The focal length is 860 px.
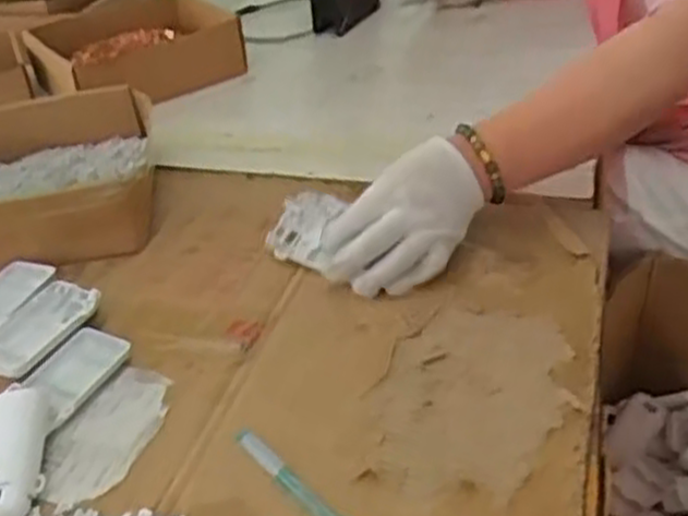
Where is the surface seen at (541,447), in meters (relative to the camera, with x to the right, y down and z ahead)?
(0.119, 0.114, 0.520)

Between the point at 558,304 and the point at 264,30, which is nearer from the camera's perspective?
the point at 558,304

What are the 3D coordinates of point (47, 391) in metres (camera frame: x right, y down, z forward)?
(-0.199, 0.089, 0.568)

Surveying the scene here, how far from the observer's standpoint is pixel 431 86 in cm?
87.4

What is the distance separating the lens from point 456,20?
3.329ft

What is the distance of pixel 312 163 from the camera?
805 mm

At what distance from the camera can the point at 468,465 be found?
506 millimetres

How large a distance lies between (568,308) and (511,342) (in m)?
0.053

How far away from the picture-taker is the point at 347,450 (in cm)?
51.4

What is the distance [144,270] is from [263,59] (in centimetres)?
39.0

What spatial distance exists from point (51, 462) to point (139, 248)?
0.225 m

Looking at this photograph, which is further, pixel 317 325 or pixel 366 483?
pixel 317 325

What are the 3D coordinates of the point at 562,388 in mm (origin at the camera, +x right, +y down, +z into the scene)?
(140, 84, 556)

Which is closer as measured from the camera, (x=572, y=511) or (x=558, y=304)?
(x=572, y=511)

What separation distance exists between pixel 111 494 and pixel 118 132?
42.8 cm

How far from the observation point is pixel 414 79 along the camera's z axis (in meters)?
0.896

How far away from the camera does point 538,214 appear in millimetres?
702

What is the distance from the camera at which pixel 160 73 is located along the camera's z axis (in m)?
0.966

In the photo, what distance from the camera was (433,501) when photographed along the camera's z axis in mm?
484

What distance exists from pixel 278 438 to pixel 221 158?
14.49 inches

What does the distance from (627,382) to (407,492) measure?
0.488 metres

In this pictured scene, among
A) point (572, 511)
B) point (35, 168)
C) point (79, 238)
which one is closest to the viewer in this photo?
point (572, 511)

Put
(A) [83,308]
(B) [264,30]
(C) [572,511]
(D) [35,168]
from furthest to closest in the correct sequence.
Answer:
1. (B) [264,30]
2. (D) [35,168]
3. (A) [83,308]
4. (C) [572,511]
